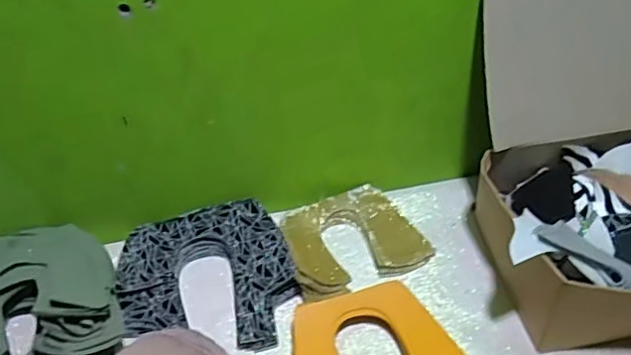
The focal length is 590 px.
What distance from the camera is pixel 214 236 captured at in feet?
2.234

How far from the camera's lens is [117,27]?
0.555m

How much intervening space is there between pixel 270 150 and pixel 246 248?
11.8 centimetres

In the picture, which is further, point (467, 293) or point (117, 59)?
point (467, 293)

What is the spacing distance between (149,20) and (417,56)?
30.3cm

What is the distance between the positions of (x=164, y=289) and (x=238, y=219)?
0.116 m

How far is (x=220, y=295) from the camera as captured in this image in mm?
655

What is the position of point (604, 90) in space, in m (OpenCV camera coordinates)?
(0.319, -0.096, 0.651)

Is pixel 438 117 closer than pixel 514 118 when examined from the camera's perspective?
No

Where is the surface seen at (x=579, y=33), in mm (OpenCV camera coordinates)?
(281, -153, 628)

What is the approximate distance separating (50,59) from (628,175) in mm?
614

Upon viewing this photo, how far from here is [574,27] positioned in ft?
2.052

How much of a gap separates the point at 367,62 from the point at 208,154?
21.2 centimetres

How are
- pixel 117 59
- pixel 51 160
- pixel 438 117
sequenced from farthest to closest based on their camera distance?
1. pixel 438 117
2. pixel 51 160
3. pixel 117 59

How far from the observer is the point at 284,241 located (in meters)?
0.671

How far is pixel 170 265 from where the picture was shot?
66.3 cm

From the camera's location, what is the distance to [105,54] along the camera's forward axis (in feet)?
1.869

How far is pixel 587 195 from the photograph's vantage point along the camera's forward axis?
64.6 centimetres

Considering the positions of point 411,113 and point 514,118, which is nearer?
point 514,118

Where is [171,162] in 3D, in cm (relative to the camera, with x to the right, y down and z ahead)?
(-16.2, -1.7, 66.4)

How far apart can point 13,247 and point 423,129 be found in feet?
1.581

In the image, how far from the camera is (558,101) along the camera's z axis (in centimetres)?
64.9

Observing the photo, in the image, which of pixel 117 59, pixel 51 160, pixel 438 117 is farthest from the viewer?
pixel 438 117
